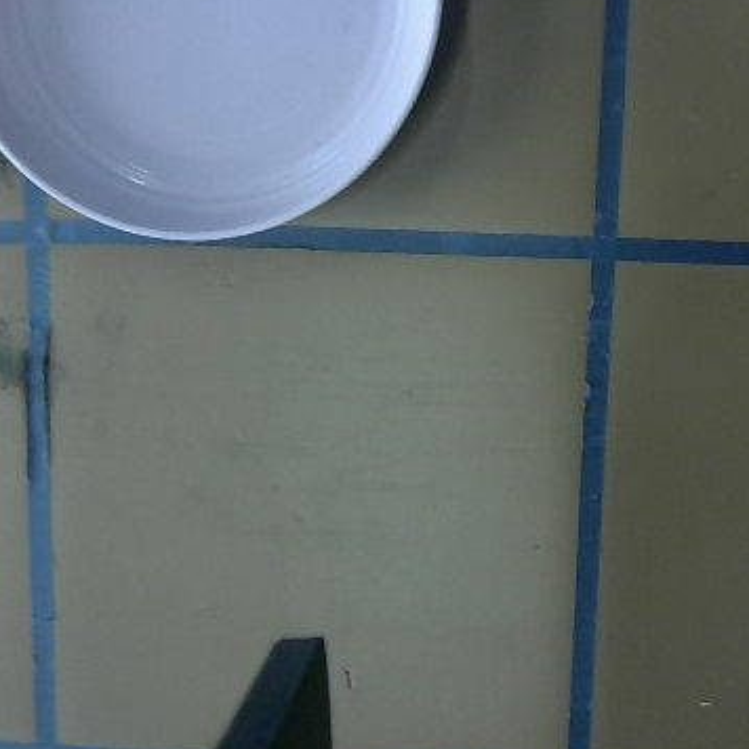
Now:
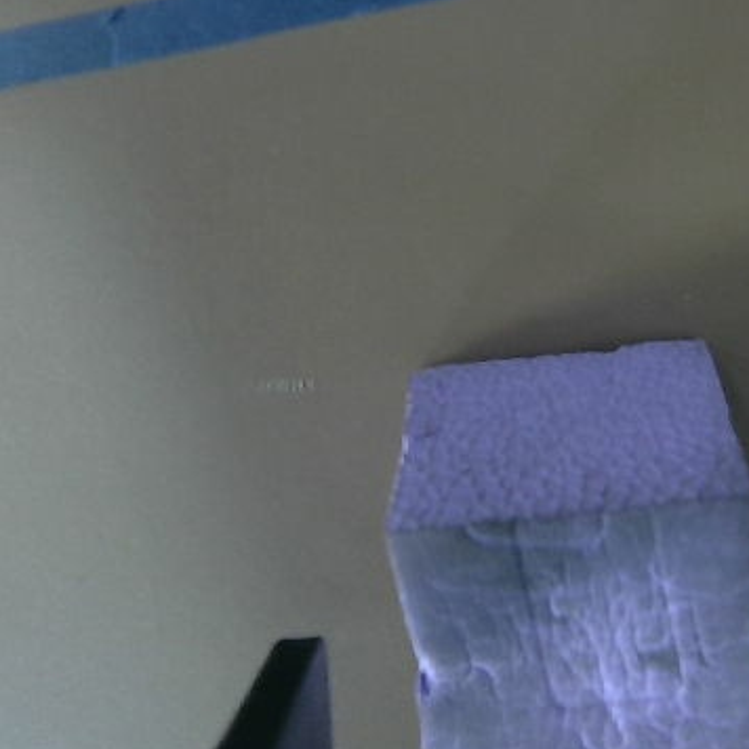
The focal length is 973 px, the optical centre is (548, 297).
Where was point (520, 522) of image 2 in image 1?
out of view
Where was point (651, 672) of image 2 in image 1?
out of view
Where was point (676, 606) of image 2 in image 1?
out of view
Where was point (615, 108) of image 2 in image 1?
out of view
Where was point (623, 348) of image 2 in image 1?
out of view
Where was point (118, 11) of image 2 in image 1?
out of view
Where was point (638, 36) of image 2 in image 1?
out of view
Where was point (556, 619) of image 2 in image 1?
out of view
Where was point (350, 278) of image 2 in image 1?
out of view
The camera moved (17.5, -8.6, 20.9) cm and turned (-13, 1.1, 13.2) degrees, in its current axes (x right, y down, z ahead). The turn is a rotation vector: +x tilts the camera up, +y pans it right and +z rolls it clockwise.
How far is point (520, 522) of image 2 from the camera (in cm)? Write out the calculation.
Match in image 1: out of view, so can't triangulate
Depth ≈ 14.5 cm
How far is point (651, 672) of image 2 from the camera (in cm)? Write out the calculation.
Match in image 1: out of view, so can't triangulate
Depth ≈ 15.4 cm
